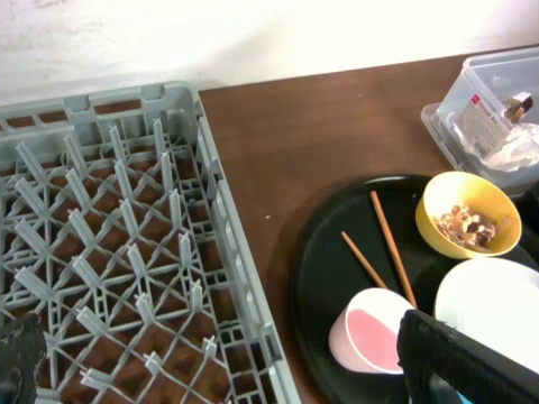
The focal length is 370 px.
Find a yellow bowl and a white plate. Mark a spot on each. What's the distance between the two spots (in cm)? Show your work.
Yellow bowl: pixel (454, 189), depth ≈ 48.9 cm
White plate: pixel (501, 303), depth ≈ 44.3 cm
Gap in the image plane ≈ 14.6 cm
Depth gap = 48.9 - 44.3 = 4.6 cm
Distance = sqrt(gap in the image plane^2 + depth gap^2) = sqrt(14.6^2 + 4.6^2) = 15.3 cm
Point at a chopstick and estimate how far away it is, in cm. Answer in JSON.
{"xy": [374, 195], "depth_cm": 51.0}
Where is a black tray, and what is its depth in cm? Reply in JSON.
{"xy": [329, 276], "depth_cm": 45.2}
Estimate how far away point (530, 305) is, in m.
0.442
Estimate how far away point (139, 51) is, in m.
0.522
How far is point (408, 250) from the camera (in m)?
0.475
